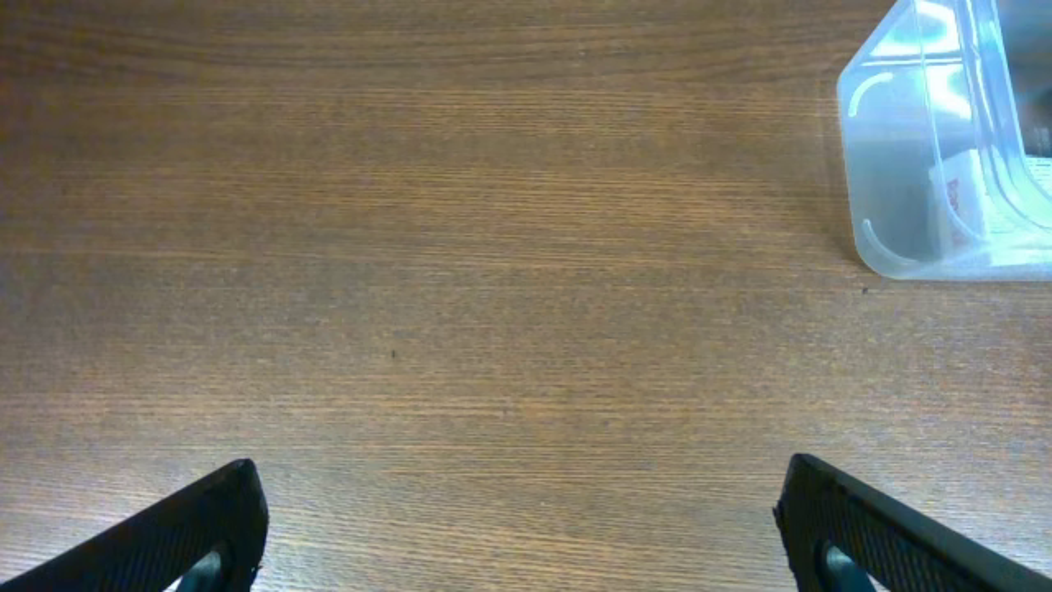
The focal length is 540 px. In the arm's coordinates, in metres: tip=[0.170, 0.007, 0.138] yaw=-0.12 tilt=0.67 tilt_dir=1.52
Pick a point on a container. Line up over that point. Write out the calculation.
Container: pixel (944, 89)
Spot straight below the gripper: (544, 441)
Gap right in the image ≈ 0.138 m
Gap up in the image ≈ 0.120 m
Image right, in the arm's axes = (cos(yaw), sin(yaw)) = (cos(-0.12), sin(-0.12)) = (0.993, -0.120)
Image up, in the arm's axes = (-sin(yaw), cos(yaw)) = (0.120, 0.993)
Move = gap right * image right + gap up * image up = 0.138 * (0.993, -0.120) + 0.120 * (0.120, 0.993) = (0.151, 0.103) m
Target = tip + move = (0.170, 0.007) + (0.151, 0.103) = (0.321, 0.110) m
Length of the move = sqrt(0.151^2 + 0.103^2) = 0.183 m
Lined up before the move (within 0.02 m)? 0.183 >= 0.02, so no
